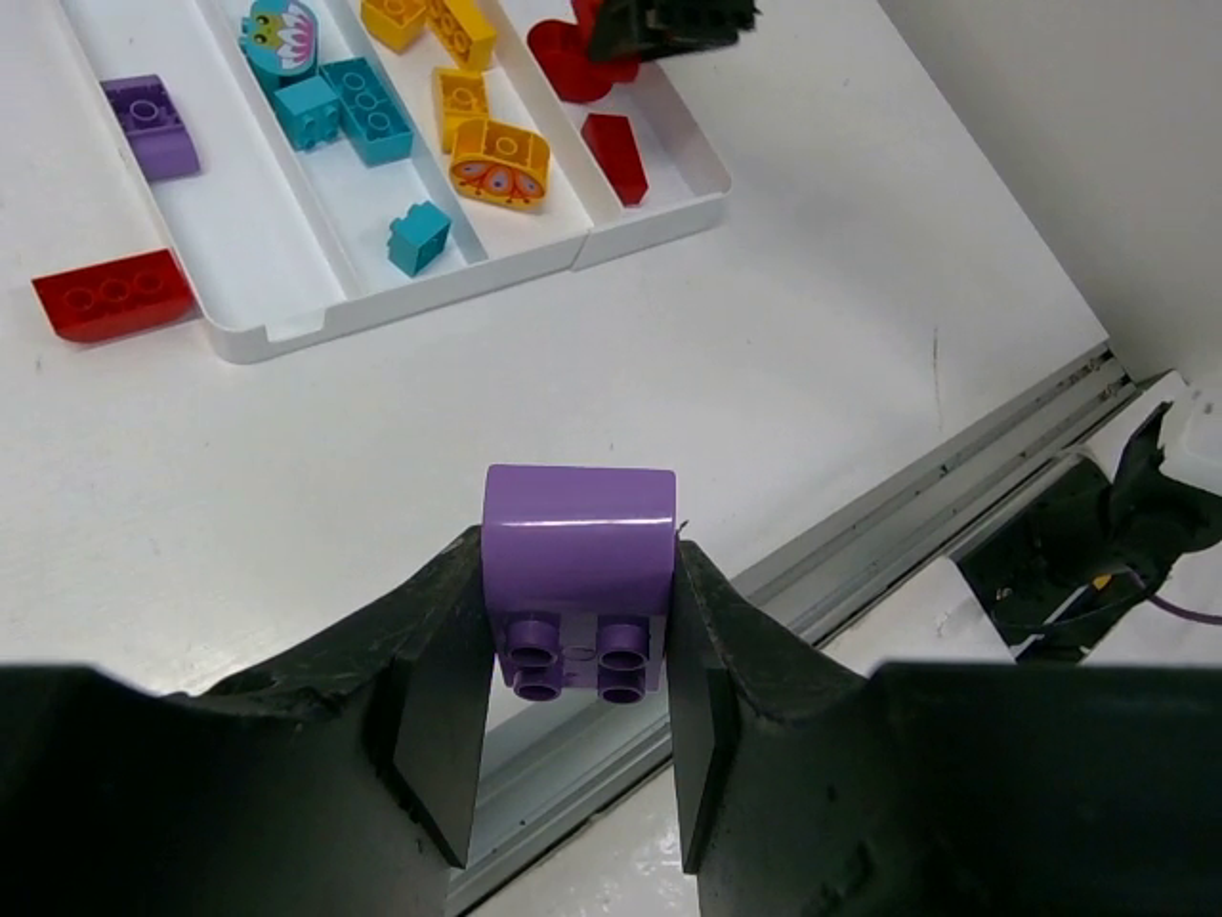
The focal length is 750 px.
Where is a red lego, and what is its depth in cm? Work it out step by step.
Position in the image: (96, 304)
Edge pixels: (107, 264), (123, 334)
Apparent span = √((123 - 107)² + (334 - 264)²) = 72 px
Actual span ≈ 3.7 cm
Depth = focal length × actual span / apparent span = 750 × 3.7 / 72 = 38.5 cm
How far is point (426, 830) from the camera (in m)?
0.089
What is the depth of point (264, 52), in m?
0.440
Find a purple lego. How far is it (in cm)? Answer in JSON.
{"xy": [579, 539], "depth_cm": 12.3}
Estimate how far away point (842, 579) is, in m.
0.526
